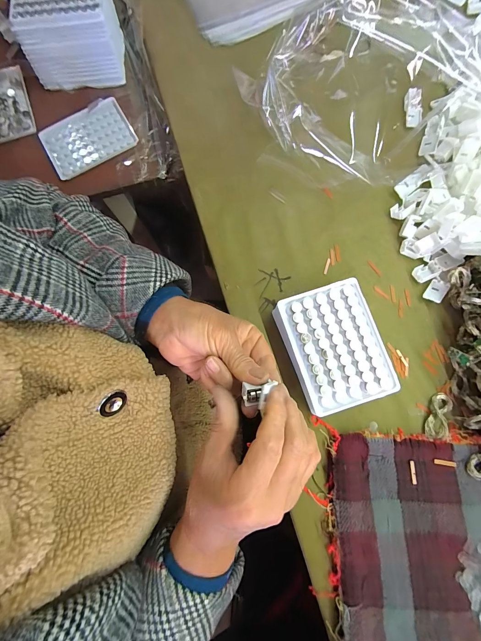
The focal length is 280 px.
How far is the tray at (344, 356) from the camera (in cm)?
31.9
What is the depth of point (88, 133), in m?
0.429
